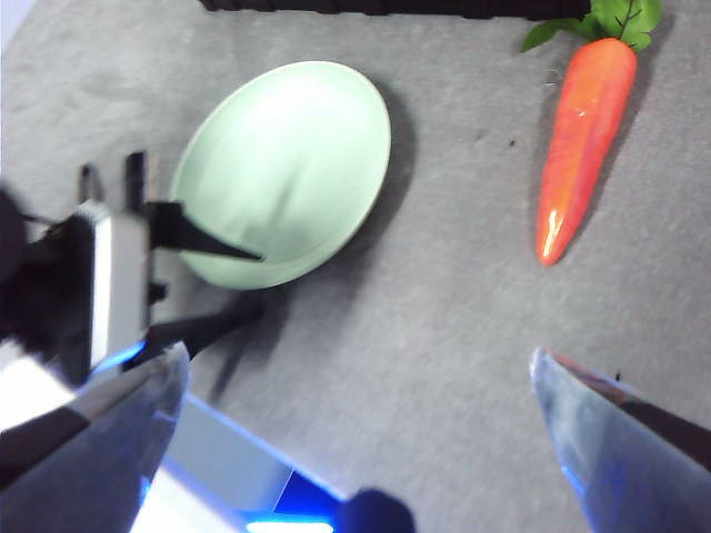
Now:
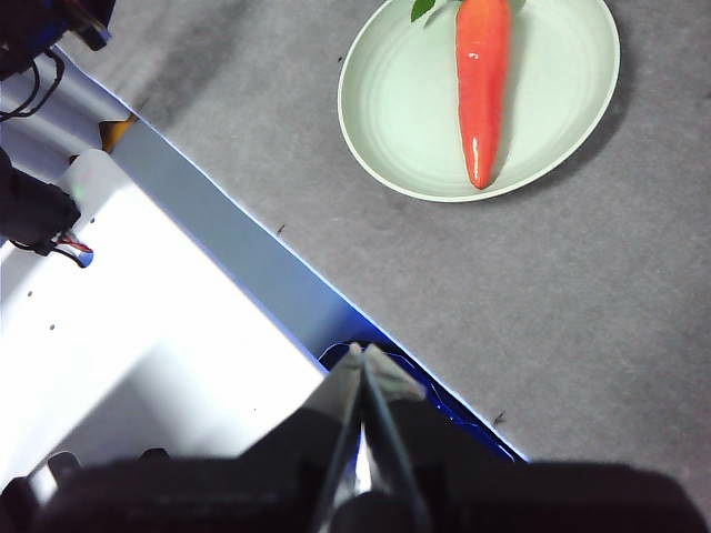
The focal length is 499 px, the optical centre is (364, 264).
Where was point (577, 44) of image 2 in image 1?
[362, 124]
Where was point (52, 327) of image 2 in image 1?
out of view
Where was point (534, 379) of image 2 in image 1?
[384, 440]
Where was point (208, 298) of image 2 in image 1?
hidden
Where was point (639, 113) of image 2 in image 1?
[425, 168]
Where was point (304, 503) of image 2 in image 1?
on the gripper
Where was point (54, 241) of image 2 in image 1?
out of view
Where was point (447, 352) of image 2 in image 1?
[303, 435]
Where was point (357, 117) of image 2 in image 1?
hidden
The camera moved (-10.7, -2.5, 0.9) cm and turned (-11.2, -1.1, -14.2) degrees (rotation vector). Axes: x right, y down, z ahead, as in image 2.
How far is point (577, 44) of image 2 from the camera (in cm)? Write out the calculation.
Match in image 1: (362, 124)
Lens distortion: small
With the camera's turn undone = (362, 124) rotated by (11.2, 1.1, 14.2) degrees = (422, 17)
Disparity in x = 422 − 577 = -155 px
Pixels from centre = 422 − 364 = 58 px
Depth = (focal length × move right − pixels from centre × move ahead) ÷ disparity = (499 × (-10.7) − 58 × 0.9) ÷ (-155) = (-5339.3 − 52.2) ÷ (-155) = -5391.5 ÷ (-155) = 34.8 cm
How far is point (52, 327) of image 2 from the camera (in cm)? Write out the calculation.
Match in image 1: out of view, so can't triangulate
Estimated depth ≈ 46.9 cm
